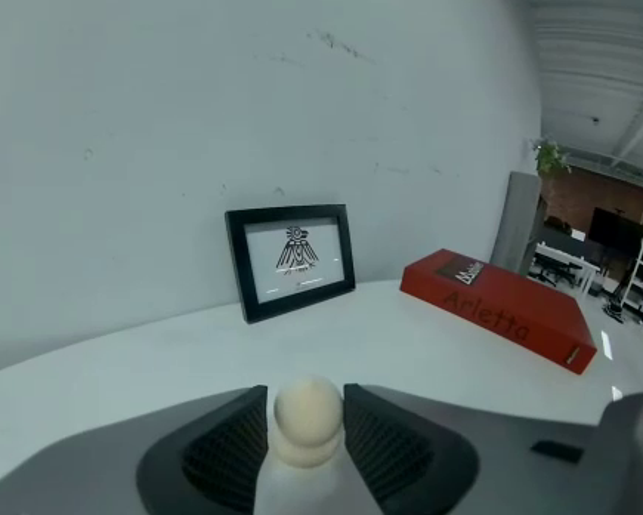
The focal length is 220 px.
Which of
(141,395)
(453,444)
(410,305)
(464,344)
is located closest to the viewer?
(453,444)

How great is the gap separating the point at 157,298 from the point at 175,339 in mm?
49

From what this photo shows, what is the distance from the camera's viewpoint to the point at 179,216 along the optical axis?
0.18 meters

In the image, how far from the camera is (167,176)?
0.557 ft

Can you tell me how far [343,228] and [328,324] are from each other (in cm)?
12.6

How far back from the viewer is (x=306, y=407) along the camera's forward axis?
0.09m

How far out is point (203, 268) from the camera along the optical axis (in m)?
0.21

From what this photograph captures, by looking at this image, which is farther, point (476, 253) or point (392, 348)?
point (476, 253)

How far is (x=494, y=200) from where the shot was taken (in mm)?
719

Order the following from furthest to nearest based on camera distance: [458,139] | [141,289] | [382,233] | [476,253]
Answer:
[476,253] → [458,139] → [382,233] → [141,289]

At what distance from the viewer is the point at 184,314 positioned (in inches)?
8.27

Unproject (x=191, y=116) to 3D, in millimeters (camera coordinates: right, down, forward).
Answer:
(-113, -130, 166)

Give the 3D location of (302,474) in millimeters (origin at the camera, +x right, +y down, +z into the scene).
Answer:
(-8, 118, 89)

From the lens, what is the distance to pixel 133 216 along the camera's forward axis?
16.0 cm

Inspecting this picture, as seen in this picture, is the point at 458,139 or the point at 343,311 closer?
the point at 343,311

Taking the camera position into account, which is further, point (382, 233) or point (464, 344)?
point (382, 233)

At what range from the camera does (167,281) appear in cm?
19.2

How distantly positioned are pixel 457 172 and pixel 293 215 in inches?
17.56

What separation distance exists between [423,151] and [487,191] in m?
0.45

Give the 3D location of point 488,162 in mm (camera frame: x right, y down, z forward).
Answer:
(518, -303, 597)

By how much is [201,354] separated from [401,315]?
216mm

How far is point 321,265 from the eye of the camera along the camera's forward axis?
0.27 m

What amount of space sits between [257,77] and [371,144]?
0.17 m
